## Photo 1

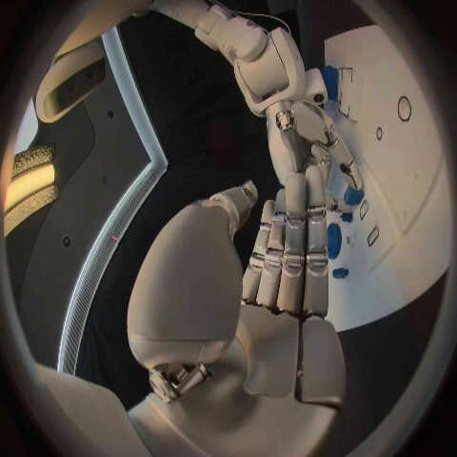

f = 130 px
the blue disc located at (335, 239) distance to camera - 19.3 cm
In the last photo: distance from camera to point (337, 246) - 18.9 cm
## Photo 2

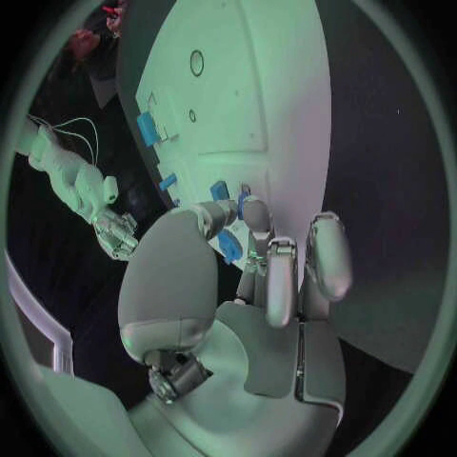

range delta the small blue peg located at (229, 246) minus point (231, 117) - 12.6 cm
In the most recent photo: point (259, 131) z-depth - 9.1 cm
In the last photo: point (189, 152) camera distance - 17.8 cm
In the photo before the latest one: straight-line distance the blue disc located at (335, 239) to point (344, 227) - 2.5 cm
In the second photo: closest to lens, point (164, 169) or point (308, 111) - point (308, 111)
